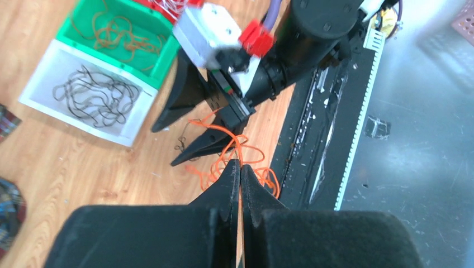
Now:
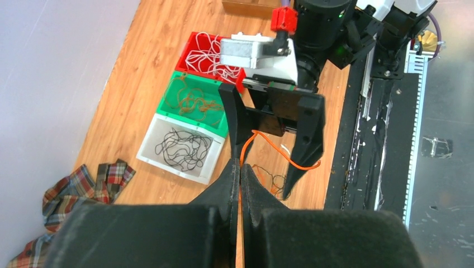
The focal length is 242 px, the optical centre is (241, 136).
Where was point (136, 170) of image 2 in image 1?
[22, 118]
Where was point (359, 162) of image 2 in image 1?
[307, 136]
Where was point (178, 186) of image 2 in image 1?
[88, 145]
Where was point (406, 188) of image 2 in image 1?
[345, 166]
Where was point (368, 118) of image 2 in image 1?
[322, 90]
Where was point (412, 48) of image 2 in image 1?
[374, 22]
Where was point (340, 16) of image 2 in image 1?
moved
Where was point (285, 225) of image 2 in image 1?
on the gripper
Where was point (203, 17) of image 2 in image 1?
out of view
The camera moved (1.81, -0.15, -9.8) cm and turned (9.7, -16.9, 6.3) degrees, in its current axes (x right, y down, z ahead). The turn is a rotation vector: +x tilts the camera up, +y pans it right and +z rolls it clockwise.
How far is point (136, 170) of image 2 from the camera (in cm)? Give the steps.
Same point in image 1: (22, 118)
Lens distortion: small
With the camera's turn undone = (22, 118) rotated by (-9.7, 16.9, -6.3) degrees = (127, 175)
Shift in x = 127 - 136 = -9 px, too small to triangulate
Estimated depth ≈ 66.0 cm
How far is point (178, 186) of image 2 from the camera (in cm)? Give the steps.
Same point in image 1: (88, 145)
Lens distortion: small
With the camera's turn undone = (88, 145) rotated by (-9.7, 16.9, -6.3) degrees = (176, 195)
Shift in y = 195 - 186 = 9 px, too small to triangulate
Estimated depth ≈ 62.3 cm
